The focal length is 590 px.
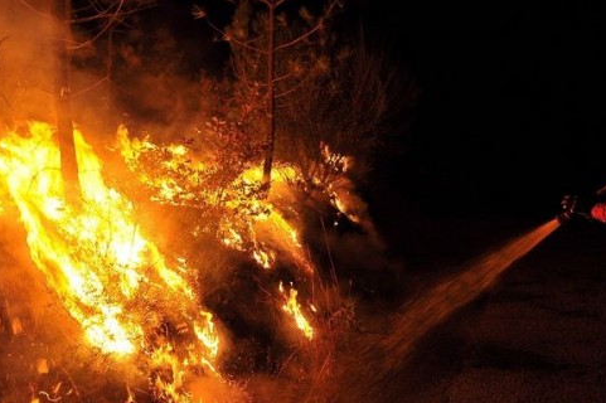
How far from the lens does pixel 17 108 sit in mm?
8202

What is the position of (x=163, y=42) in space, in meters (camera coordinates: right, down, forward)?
(-2.76, -3.12, 11.83)

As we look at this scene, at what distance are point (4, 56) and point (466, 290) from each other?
7.34m

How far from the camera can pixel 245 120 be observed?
29.2ft

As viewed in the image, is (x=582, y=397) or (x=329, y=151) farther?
(x=329, y=151)

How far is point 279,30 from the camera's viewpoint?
10.6 metres

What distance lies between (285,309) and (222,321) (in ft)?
2.90

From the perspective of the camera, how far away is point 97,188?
7.32 meters

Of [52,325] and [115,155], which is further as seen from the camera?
[115,155]

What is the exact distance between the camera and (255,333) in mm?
6391

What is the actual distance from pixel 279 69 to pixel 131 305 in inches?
224

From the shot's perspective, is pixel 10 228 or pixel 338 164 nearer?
pixel 10 228

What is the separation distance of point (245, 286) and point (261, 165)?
3.19 metres

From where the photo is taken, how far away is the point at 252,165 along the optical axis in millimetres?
8642

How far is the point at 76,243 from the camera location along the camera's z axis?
6.27m

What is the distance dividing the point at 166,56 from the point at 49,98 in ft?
12.2

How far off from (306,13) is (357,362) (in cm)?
564

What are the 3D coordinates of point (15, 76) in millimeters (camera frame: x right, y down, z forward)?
(-3966, -1719, 8243)

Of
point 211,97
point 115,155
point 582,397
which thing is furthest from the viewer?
point 211,97

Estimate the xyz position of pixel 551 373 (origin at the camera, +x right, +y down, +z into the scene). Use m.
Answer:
(2.32, 1.61, 5.42)

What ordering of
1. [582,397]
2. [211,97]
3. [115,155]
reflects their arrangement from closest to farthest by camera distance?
[582,397], [115,155], [211,97]

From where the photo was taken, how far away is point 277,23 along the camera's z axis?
9.47 m

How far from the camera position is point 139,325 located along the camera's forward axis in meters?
5.57
